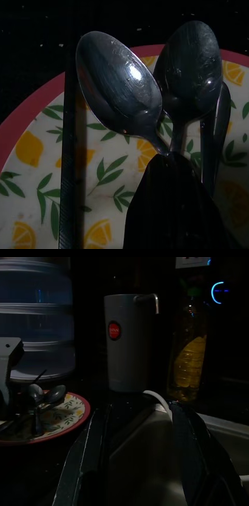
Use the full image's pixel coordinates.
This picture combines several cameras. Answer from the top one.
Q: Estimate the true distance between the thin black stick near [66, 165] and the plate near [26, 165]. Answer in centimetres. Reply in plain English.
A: As the crow flies, the thin black stick near [66, 165] to the plate near [26, 165] is 2.2 cm.
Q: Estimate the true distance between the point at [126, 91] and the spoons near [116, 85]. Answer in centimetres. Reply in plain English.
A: As the crow flies, the point at [126, 91] to the spoons near [116, 85] is 0.6 cm.
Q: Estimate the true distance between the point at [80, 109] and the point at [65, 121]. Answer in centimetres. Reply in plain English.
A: As the crow flies, the point at [80, 109] to the point at [65, 121] is 1.4 cm.
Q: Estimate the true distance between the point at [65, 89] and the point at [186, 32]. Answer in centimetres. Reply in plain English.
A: As the crow flies, the point at [65, 89] to the point at [186, 32] is 7.5 cm.
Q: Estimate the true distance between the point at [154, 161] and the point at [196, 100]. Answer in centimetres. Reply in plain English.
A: As the crow flies, the point at [154, 161] to the point at [196, 100] is 4.4 cm.
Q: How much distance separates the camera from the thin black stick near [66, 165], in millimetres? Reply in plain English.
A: From the viewpoint of this photo, the thin black stick near [66, 165] is 119 mm away.
